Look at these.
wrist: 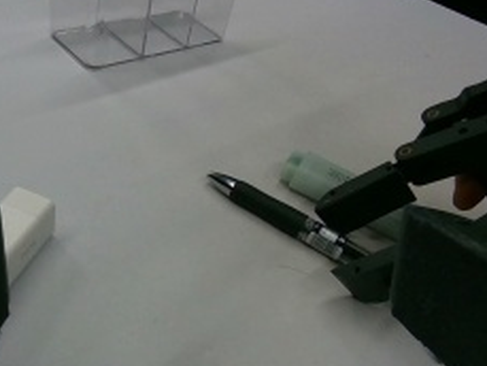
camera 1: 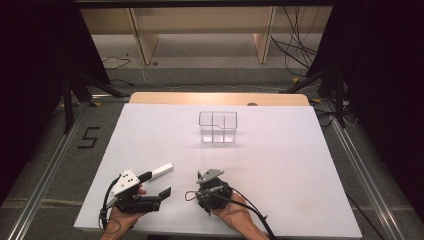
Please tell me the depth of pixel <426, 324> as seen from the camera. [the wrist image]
approximately 9.1 cm
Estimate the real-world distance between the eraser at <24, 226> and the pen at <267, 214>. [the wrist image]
approximately 11.5 cm
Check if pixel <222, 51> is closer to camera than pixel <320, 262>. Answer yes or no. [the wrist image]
no
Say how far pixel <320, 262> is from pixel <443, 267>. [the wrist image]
approximately 13.9 cm
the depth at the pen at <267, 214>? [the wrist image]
approximately 23.2 cm
